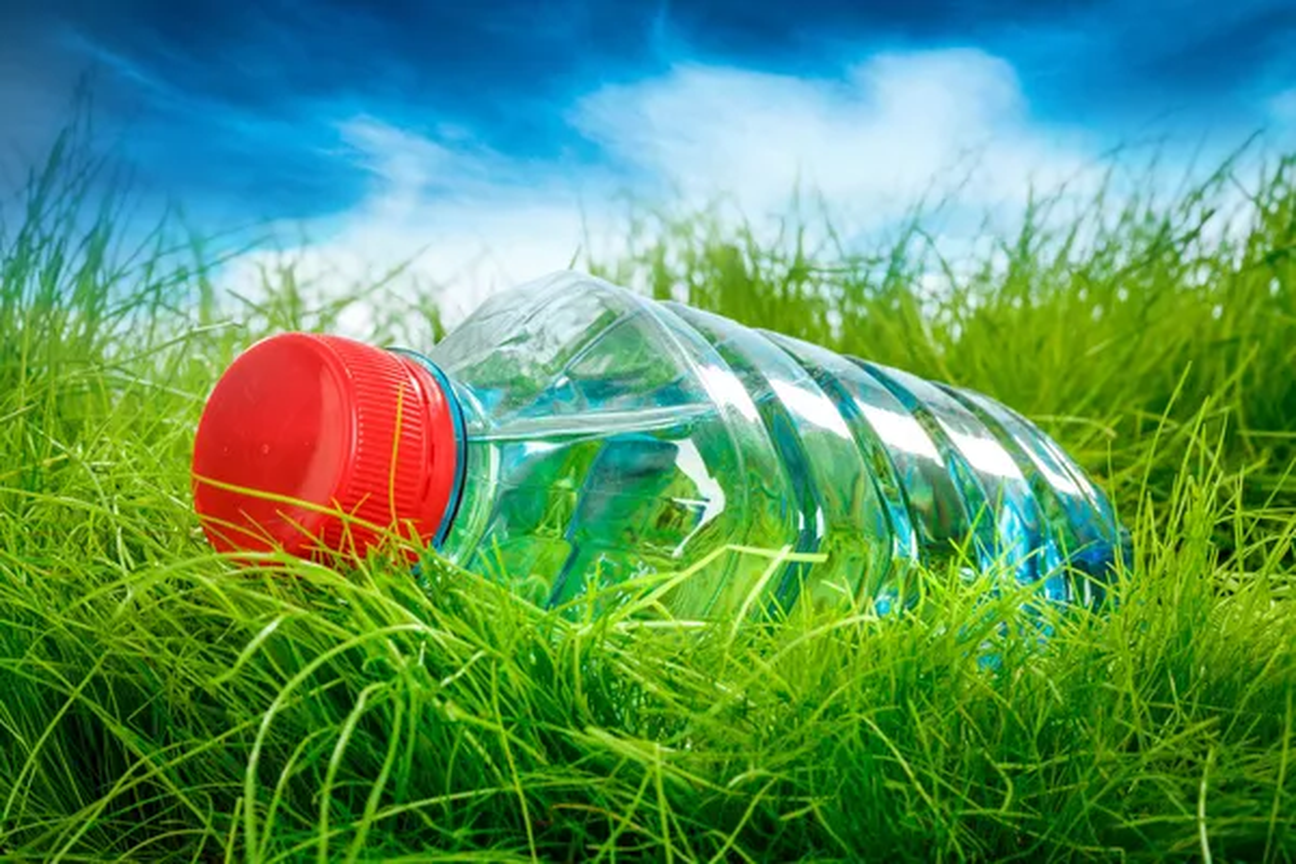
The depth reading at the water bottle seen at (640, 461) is 0.335 m.
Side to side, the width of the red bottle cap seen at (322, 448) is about 0.041 m.
